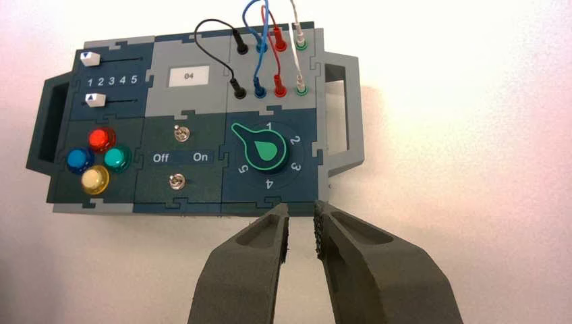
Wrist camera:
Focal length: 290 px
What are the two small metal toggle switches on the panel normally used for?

Turning something on or off

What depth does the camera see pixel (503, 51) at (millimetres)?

385 mm

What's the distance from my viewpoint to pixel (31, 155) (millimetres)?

343 mm

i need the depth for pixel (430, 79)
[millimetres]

389 mm

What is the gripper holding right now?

Nothing

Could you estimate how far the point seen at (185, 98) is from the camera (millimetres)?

334 mm

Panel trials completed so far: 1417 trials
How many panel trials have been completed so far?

1417 trials

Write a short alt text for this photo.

A robot gripper points toward a control panel with colored buttons, switches, a dial and plugged-in cables on a pale surface.

